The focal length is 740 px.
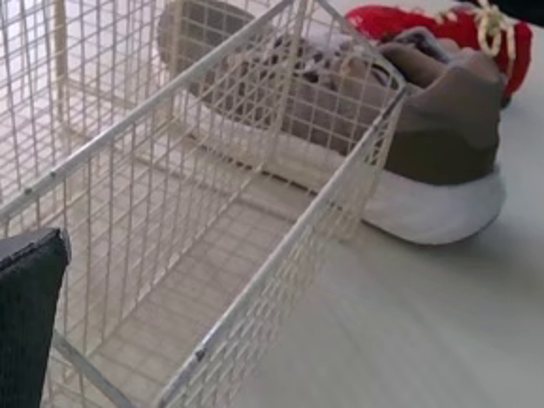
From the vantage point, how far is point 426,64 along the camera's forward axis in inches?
19.23

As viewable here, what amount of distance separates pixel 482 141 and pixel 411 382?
0.146 meters

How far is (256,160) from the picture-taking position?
0.459 metres

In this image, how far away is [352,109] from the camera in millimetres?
410

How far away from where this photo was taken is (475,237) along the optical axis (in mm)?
464

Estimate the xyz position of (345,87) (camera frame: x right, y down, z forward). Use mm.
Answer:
(40, -64, 406)

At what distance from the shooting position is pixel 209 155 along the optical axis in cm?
46.8

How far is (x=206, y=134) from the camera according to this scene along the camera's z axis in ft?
1.533

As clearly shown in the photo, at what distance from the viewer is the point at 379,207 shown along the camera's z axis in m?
0.447

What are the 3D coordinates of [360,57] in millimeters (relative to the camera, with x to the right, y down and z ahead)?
(47, -78, 393)

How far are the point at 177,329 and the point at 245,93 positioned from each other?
147mm

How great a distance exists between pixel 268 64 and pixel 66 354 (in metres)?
0.257

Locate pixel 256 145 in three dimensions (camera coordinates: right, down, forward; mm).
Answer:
(-9, -36, 454)

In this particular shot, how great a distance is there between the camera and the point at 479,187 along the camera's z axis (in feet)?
1.430

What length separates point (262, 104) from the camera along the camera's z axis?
1.429 ft

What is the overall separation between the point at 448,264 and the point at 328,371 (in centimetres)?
11.7

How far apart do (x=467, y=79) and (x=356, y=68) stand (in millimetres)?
65
